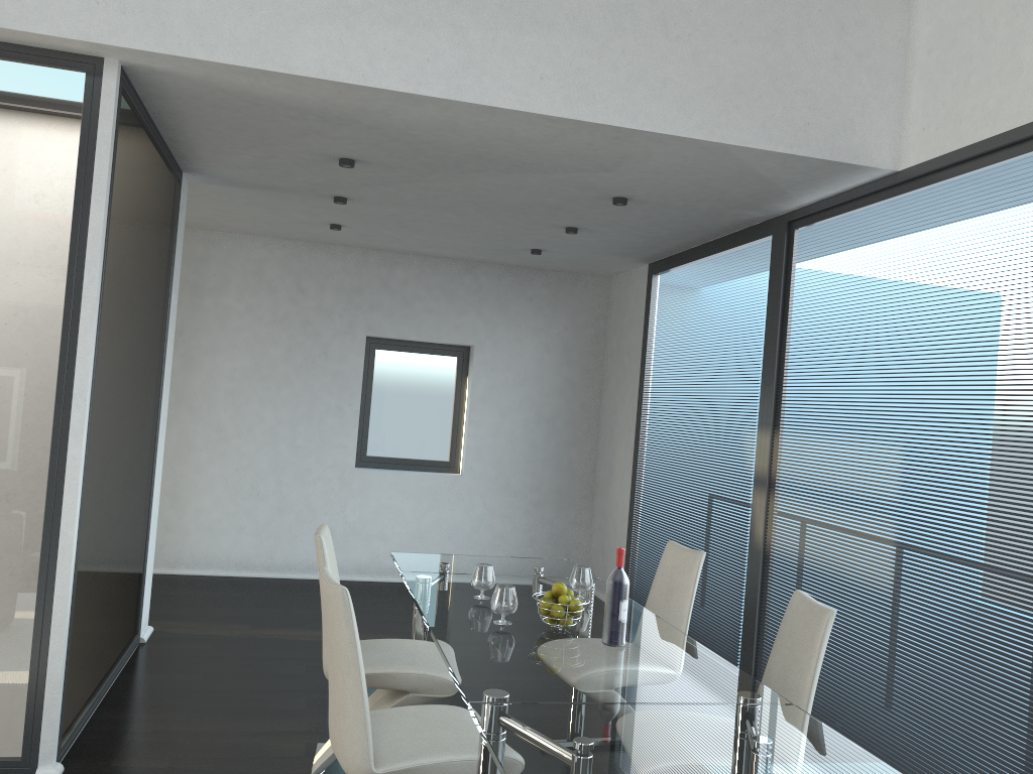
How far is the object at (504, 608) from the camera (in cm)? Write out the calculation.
Endpoints: (503, 584), (503, 626)
Physical span ≈ 14.7 cm
Span in pixels = 626 - 584 = 42 px
Focal length ≈ 890 px
Distance from the camera = focal length × physical span / span in pixels = 890 × 14.7 / 42 = 311.5 cm
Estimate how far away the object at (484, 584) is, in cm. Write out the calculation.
Endpoints: (483, 563), (483, 600)
Physical span ≈ 15.1 cm
Span in pixels = 600 - 563 = 37 px
Distance from the camera = focal length × physical span / span in pixels = 890 × 15.1 / 37 = 363.2 cm
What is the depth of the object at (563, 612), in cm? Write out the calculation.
Endpoints: (537, 608), (585, 608)
Physical span ≈ 17.1 cm
Span in pixels = 585 - 537 = 48 px
Distance from the camera = focal length × physical span / span in pixels = 890 × 17.1 / 48 = 317.1 cm
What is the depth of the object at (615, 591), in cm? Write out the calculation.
Endpoints: (621, 547), (613, 646)
Physical span ≈ 33.7 cm
Span in pixels = √((621 - 613)² + (646 - 547)²) = 99 px
Distance from the camera = focal length × physical span / span in pixels = 890 × 33.7 / 99 = 303.0 cm
